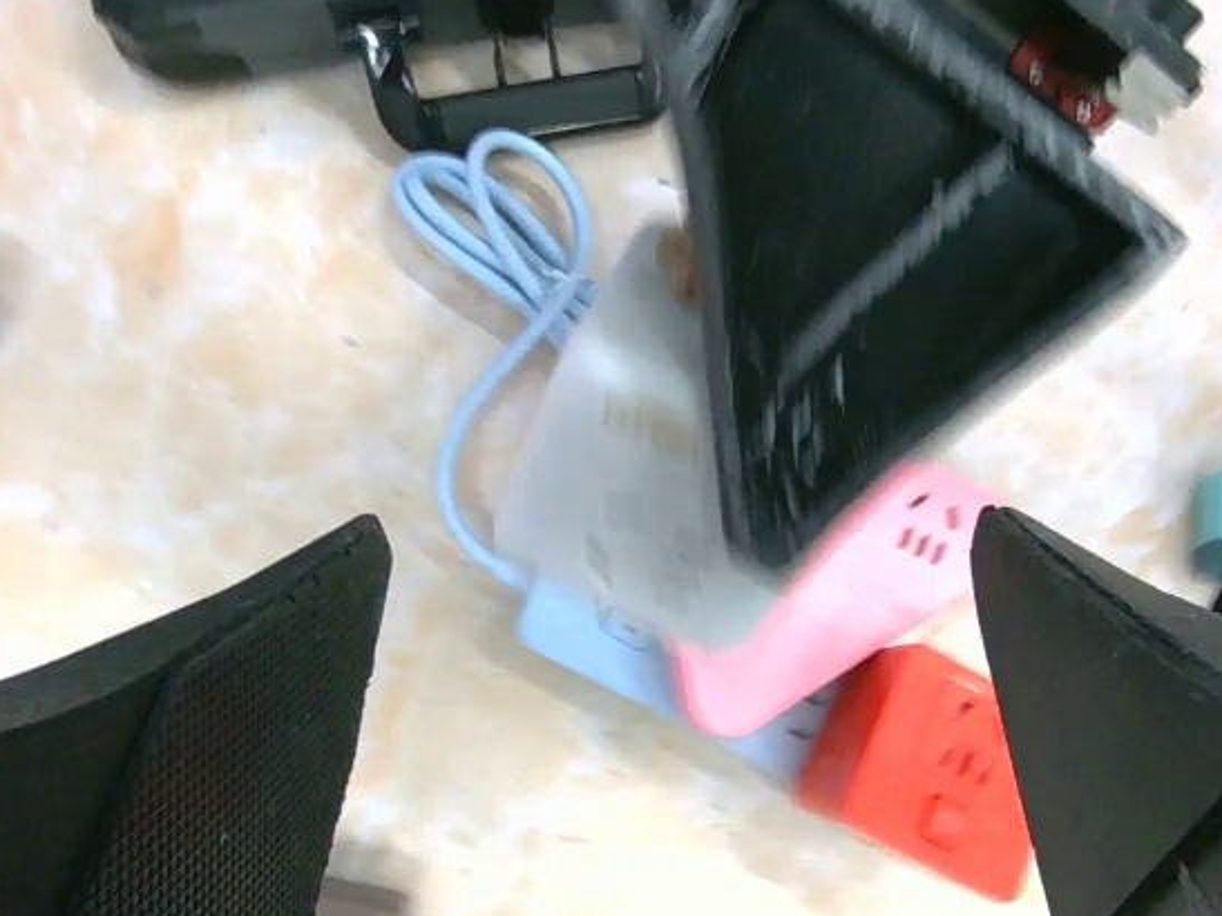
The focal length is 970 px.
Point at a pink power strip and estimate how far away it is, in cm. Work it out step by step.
Position in the image: (890, 564)
Edges: (693, 720), (982, 491)
Size in the image = sqrt((982 - 693)^2 + (720 - 491)^2) = 369 px
Actual size: about 13.0 cm
Distance from the camera = focal length * actual size / size in the image = 970 * 13.0 / 369 = 34.2 cm
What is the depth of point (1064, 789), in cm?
11.4
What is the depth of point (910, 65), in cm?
12.2
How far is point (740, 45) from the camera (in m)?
0.126
